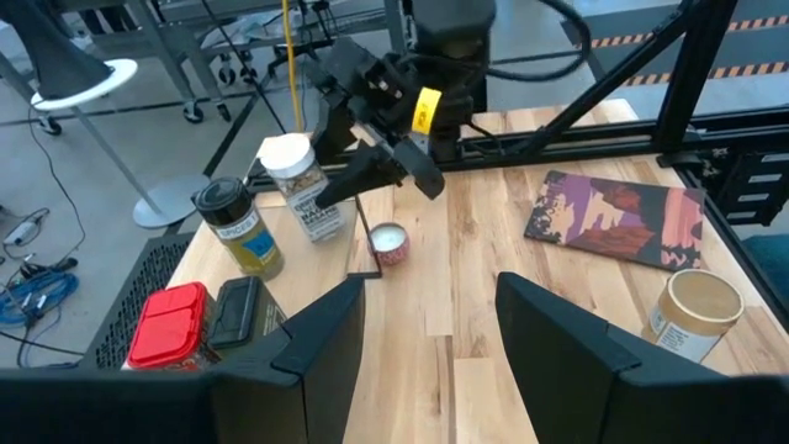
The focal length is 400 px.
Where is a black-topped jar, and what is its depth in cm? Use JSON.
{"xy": [223, 201], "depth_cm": 34.3}
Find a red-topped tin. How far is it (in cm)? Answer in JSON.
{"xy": [168, 343], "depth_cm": 27.5}
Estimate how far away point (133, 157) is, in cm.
248.7
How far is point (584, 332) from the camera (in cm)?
7.2
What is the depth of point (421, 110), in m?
0.332
